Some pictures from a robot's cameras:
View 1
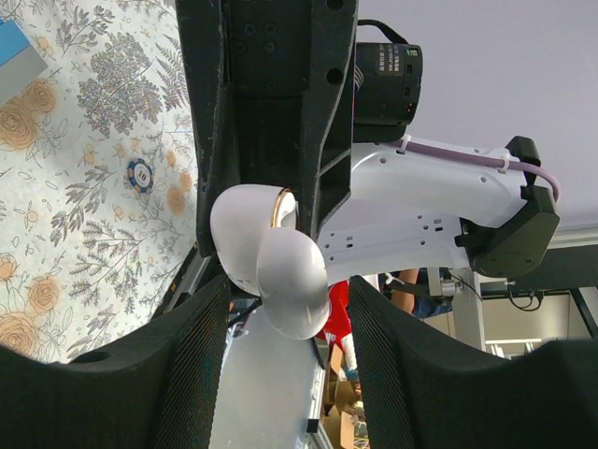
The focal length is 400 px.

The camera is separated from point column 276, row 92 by 8.0 in.
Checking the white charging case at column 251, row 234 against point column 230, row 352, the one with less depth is the white charging case at column 251, row 234.
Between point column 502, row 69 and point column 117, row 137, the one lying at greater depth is point column 502, row 69.
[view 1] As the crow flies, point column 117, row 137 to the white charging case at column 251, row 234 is 14.3 in.
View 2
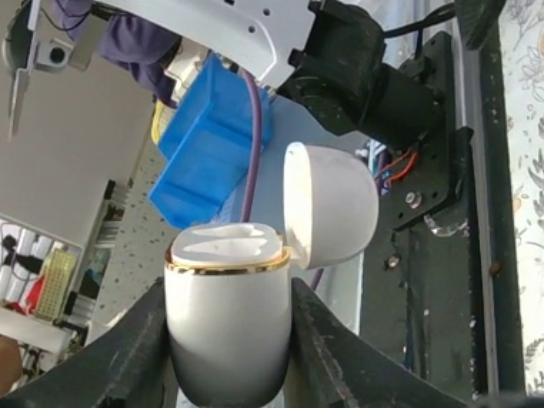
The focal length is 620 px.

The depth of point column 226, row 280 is 3.9 in.
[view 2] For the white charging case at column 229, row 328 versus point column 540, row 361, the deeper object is point column 540, row 361.
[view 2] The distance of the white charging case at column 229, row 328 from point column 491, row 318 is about 13.7 in.
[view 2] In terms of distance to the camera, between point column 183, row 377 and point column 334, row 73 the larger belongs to point column 334, row 73.
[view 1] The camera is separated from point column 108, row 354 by 2.9 in.
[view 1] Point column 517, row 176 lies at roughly 14.5 in from the camera.
